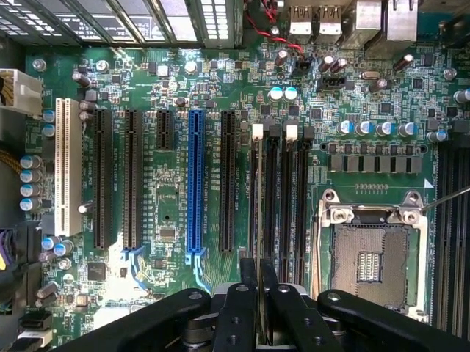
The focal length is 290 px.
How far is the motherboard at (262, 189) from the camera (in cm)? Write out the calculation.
Actual span ≈ 26.7 cm
Opposite edges: (34, 197), (436, 184)
Apparent span = √((436 − 34)² + (197 − 184)²) = 402 px
Distance = focal length × actual span / apparent span = 290 × 26.7 / 402 = 19.3 cm
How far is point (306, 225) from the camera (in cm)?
19.0
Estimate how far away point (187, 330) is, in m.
0.093
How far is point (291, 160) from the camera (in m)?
0.187
